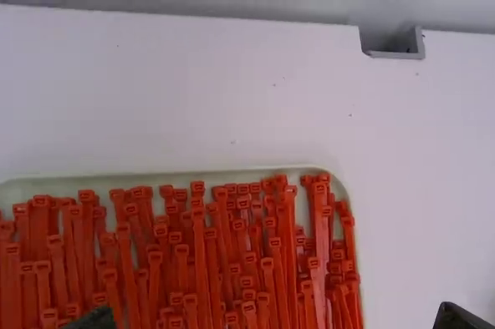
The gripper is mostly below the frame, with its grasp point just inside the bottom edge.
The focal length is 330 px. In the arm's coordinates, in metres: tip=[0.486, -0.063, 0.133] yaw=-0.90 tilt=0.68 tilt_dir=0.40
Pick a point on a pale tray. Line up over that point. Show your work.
Pale tray: at (100, 181)
Spot straight below the gripper: (235, 289)
Error right in the image ≈ -0.096 m
Error up in the image ≈ 0.076 m
Image right, in the arm's axes = (cos(yaw), sin(yaw)) = (cos(-0.90), sin(-0.90)) = (0.622, -0.783)
Image up, in the arm's axes = (-sin(yaw), cos(yaw)) = (0.783, 0.622)
Move = error right * image right + error up * image up = -0.096 * (0.622, -0.783) + 0.076 * (0.783, 0.622) = (0.000, 0.122) m
Goal = tip + move = (0.486, -0.063) + (0.000, 0.122) = (0.486, 0.059) m
Distance to move = sqrt(0.000^2 + 0.122^2) = 0.122 m
Lined up already (within 0.02 m)? 0.122 >= 0.02, so no
